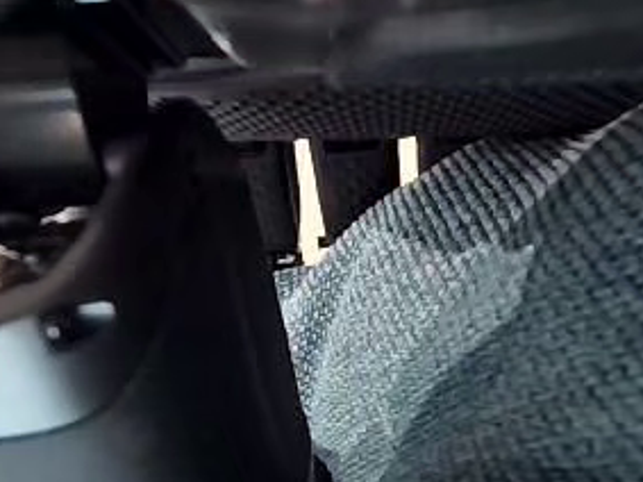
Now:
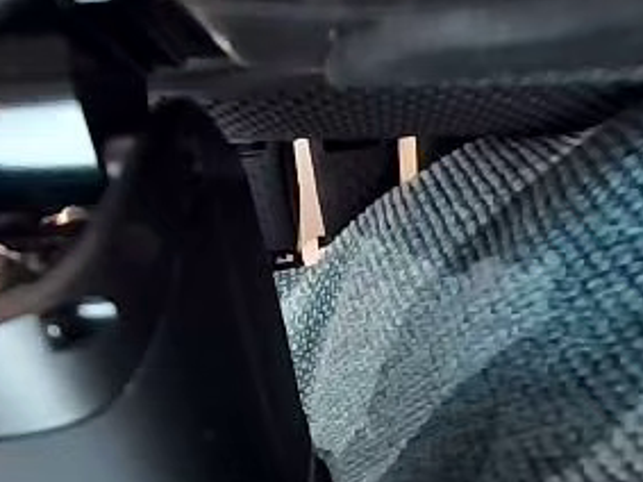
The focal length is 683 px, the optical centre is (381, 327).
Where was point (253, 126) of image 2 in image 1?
on the gripper
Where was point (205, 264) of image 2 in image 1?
on the gripper
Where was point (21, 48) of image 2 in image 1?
on the gripper
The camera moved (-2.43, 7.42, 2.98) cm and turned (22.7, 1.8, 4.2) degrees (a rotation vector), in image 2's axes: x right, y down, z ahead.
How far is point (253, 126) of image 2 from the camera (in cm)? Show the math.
In image 1: it moves with the camera, so can't triangulate
Depth ≈ 7.9 cm
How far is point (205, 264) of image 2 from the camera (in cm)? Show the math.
In image 1: it moves with the camera, so can't triangulate
Depth ≈ 5.9 cm
